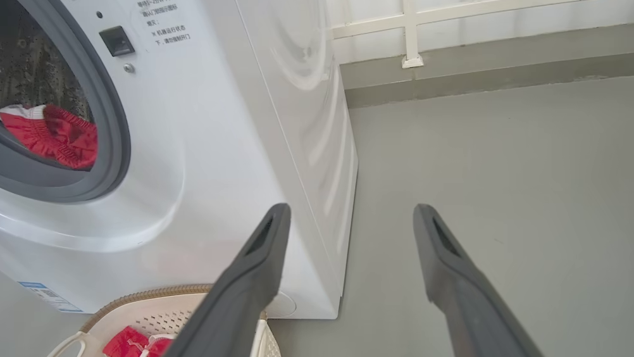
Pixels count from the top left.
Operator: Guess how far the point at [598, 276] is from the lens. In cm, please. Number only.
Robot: 43.6
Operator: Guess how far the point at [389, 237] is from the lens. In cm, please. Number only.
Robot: 60.6
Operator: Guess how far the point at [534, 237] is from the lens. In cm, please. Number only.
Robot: 51.7
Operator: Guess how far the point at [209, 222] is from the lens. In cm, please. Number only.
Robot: 38.0
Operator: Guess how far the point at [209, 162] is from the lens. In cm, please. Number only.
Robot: 31.6
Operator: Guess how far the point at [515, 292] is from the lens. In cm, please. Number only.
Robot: 46.0
